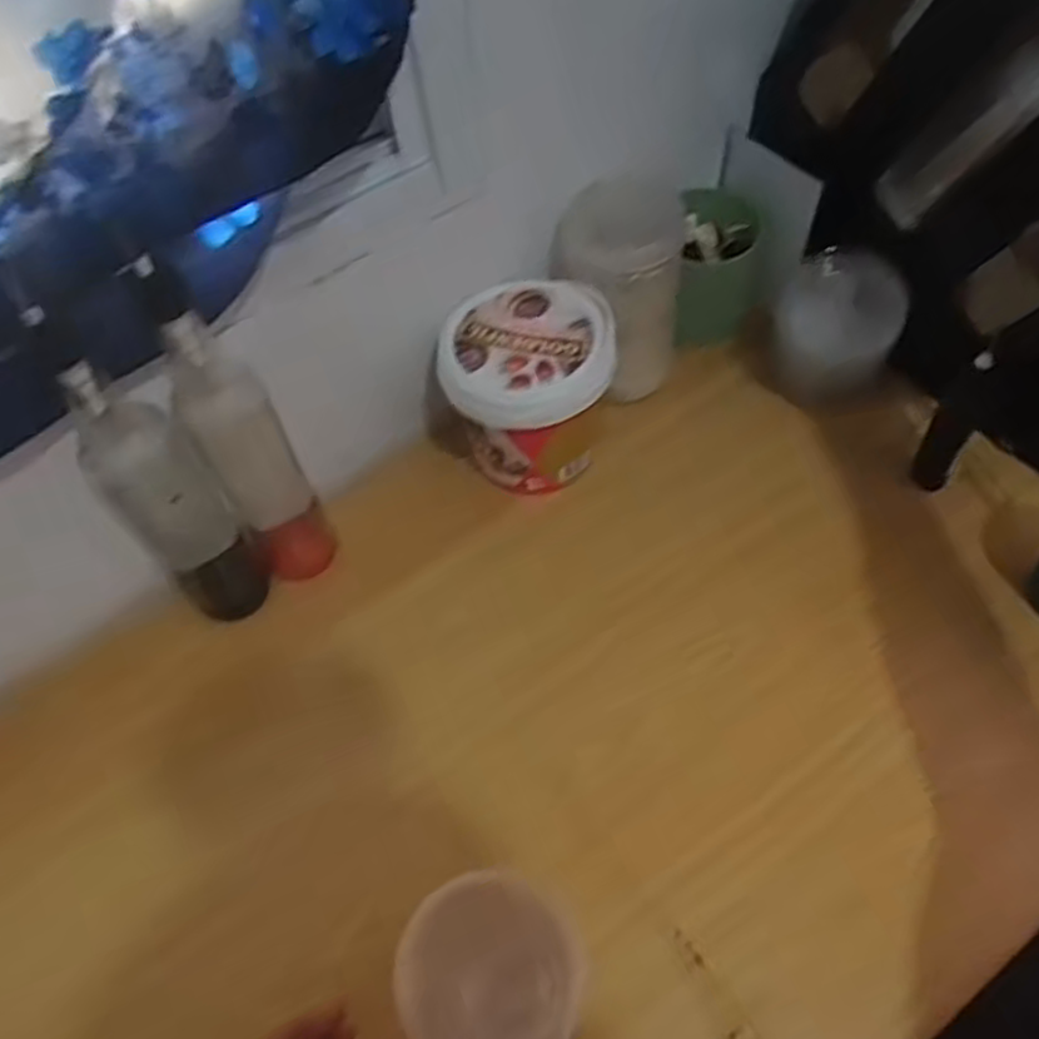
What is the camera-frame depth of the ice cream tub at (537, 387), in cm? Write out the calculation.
Edge pixels: (528, 279), (528, 495)
Real size across the view ≈ 17.0 cm
Size in the image = 495 - 279 = 216 px
Focal length ≈ 850 px
Depth = focal length * real size / size in the image = 850 * 17.0 / 216 = 66.9 cm
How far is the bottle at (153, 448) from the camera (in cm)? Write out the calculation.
Edge pixels: (24, 309), (251, 616)
Real size across the view ≈ 25.3 cm
Size in the image = sqrt((251 - 24)^2 + (616 - 309)^2) = 382 px
Depth = focal length * real size / size in the image = 850 * 25.3 / 382 = 56.3 cm
